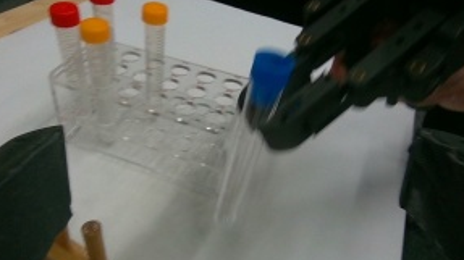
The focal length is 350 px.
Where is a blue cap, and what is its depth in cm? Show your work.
Position in the image: (274, 63)
Edge pixels: (263, 105), (277, 50)
Span in pixels = sqrt((277 - 263)^2 + (105 - 50)^2) = 57 px
True span: about 2.3 cm
Distance from the camera = focal length * true span / span in pixels = 350 * 2.3 / 57 = 14.1 cm
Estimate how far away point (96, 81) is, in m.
0.274
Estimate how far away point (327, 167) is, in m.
0.335
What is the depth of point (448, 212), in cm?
7.4
